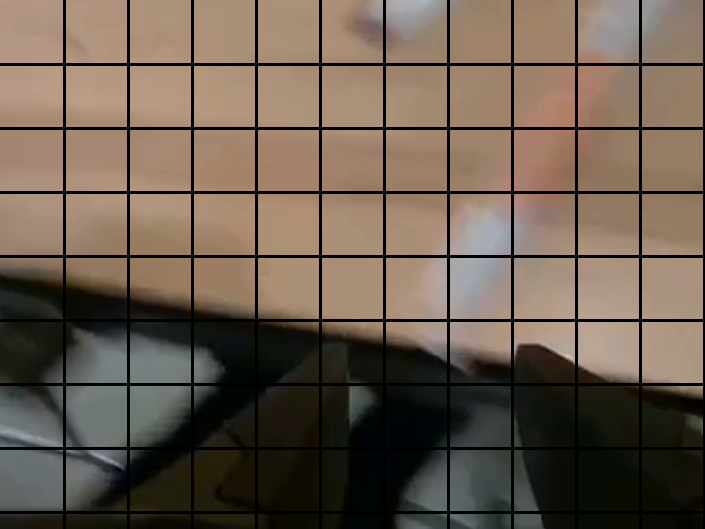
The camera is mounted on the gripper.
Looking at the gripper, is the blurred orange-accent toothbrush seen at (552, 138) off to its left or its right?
right
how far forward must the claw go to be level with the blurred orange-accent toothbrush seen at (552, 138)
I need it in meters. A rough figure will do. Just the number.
0.11
